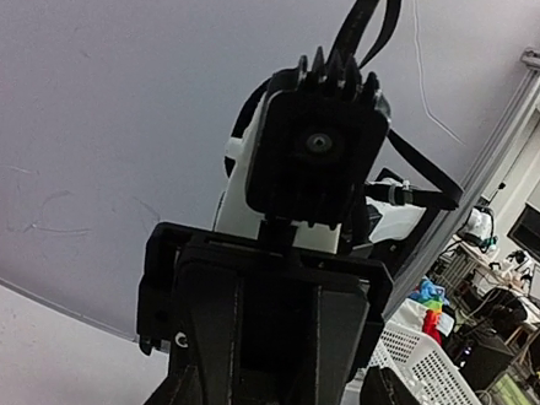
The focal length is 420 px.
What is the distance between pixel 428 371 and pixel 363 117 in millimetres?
1036

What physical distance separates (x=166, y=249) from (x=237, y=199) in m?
0.034

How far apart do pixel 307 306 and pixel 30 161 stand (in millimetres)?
538

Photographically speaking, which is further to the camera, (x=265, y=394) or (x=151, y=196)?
(x=151, y=196)

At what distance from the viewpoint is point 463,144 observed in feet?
2.059

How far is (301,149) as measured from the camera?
11.9 cm

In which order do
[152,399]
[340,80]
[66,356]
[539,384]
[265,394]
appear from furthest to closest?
[539,384] → [66,356] → [265,394] → [340,80] → [152,399]

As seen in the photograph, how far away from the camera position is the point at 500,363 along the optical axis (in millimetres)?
2274

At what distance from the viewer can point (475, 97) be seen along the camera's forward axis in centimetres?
59.7

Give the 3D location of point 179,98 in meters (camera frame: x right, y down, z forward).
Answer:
(-0.121, -0.136, 0.535)

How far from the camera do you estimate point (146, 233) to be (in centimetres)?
61.0

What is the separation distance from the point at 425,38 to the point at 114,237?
0.547 meters

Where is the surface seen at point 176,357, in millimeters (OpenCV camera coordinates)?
(-35, 58, 146)

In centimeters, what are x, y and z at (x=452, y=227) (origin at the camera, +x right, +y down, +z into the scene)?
(31.1, 4.6, 66.8)

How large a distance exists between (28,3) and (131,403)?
568mm

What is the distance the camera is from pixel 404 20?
0.528 m

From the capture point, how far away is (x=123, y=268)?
2.051 ft

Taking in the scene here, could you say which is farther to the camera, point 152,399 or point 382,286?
point 382,286

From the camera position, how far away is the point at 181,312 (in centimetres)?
13.1

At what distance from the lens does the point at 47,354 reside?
519 millimetres

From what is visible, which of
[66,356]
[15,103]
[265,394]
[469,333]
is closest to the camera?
[265,394]

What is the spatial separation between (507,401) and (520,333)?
790mm
